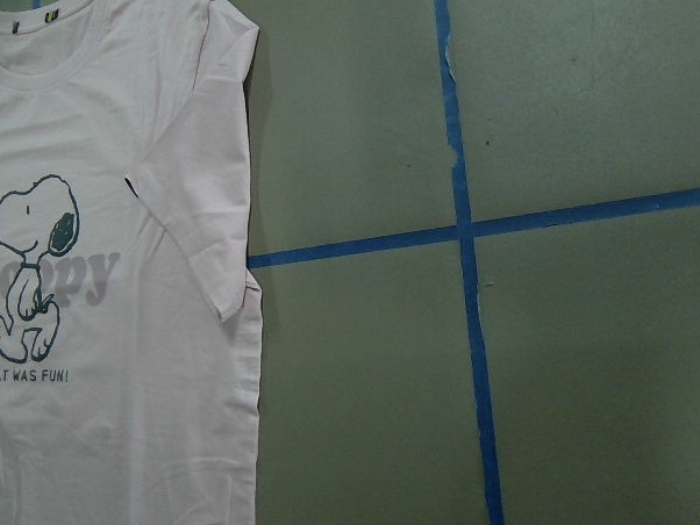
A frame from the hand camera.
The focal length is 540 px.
The camera sees the spot at (301, 237) at a depth of 40.1 centimetres.
The camera sees the spot at (366, 422) at a depth of 36.6 centimetres.
The camera sees the spot at (342, 504) at a depth of 36.5 centimetres.
The camera sees the spot at (506, 425) at a depth of 33.5 centimetres.
The camera sees the spot at (395, 116) at a depth of 38.6 centimetres.
The camera sees the spot at (201, 486) at a depth of 40.4 centimetres.
The spot at (342, 504) lies at a distance from the spot at (599, 344) of about 19.8 centimetres.
The depth of the spot at (599, 344) is 32.2 centimetres.
